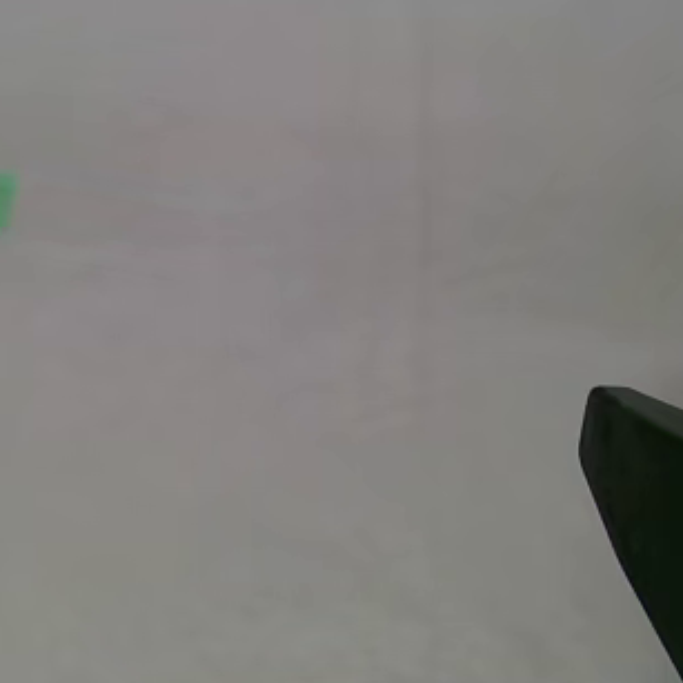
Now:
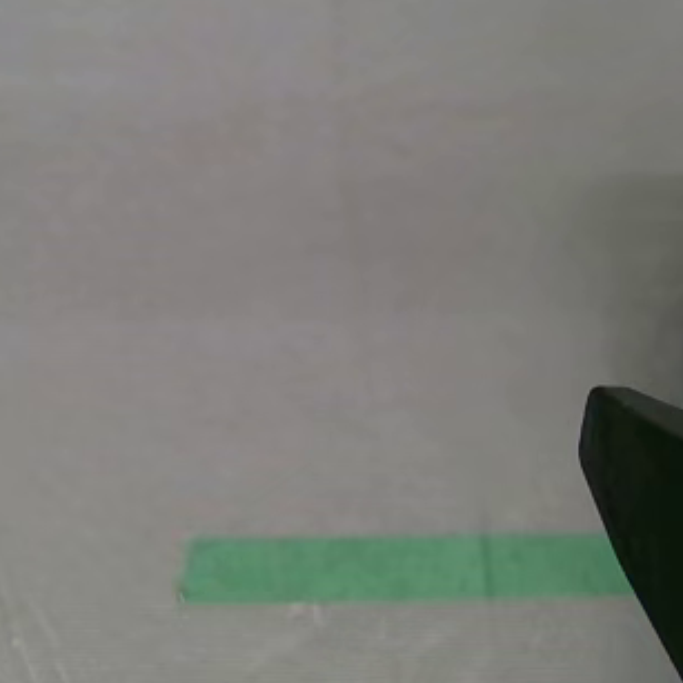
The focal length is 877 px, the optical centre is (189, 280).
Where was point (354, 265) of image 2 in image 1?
[425, 449]
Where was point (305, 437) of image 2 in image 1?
[369, 618]
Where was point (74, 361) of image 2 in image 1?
[156, 528]
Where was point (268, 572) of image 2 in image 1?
out of view
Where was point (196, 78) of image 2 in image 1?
[284, 257]
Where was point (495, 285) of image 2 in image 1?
[562, 477]
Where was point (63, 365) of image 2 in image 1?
[145, 531]
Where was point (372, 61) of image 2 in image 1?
[452, 245]
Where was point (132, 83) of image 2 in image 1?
[224, 259]
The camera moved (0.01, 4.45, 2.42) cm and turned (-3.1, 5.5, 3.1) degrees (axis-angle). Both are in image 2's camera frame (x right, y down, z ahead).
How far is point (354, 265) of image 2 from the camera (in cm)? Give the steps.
Match in image 1: (425, 449)
Lens distortion: small
With the camera's turn undone = (425, 449) rotated by (3.1, -5.5, -3.1) degrees = (342, 387)
Parallax in y = 387 - 265 = 122 px
Pixels from centre = 387 - 280 = 107 px
Depth = (focal length * move down - pixels from centre * move ahead) / parallax = (877 * 4.45 - 107 * 2.42) / 122 = (3902.65 - 258.94) / 122 = 3643.71 / 122 = 29.9 cm
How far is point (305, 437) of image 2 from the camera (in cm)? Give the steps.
Match in image 1: (369, 618)
Lens distortion: small
With the camera's turn undone = (369, 618) rotated by (3.1, -5.5, -3.1) degrees = (296, 552)
Parallax in y = 552 - 437 = 115 px
Pixels from centre = 552 - 280 = 272 px
Depth = (focal length * move down - pixels from centre * move ahead) / parallax = (877 * 4.45 - 272 * 2.42) / 115 = (3902.65 - 658.24) / 115 = 3244.41 / 115 = 28.2 cm
